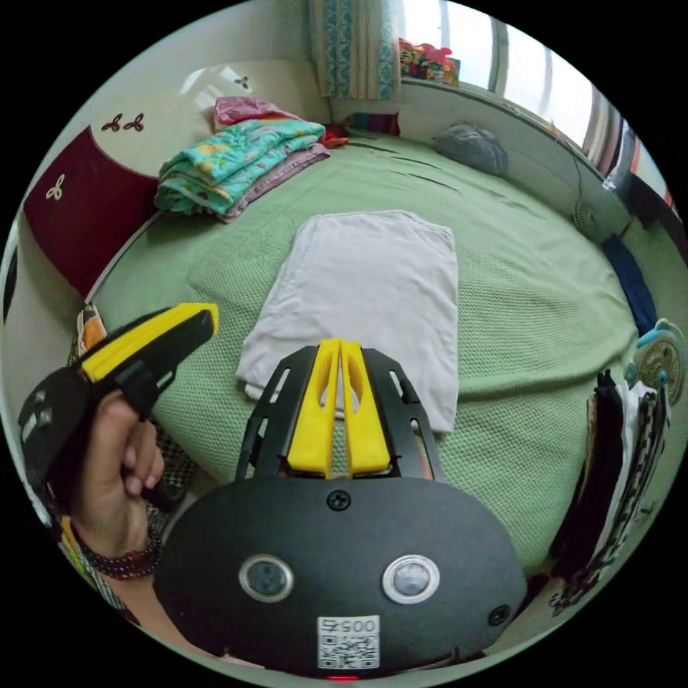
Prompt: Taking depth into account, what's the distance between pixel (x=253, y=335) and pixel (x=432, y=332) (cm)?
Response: 21.9cm

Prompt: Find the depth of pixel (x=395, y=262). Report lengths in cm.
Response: 26.4cm

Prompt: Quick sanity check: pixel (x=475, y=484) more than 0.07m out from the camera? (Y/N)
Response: Y

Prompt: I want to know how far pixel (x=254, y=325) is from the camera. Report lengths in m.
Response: 0.245m

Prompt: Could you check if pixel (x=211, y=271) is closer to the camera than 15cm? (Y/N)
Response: N

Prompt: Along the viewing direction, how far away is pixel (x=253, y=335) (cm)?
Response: 23.3cm

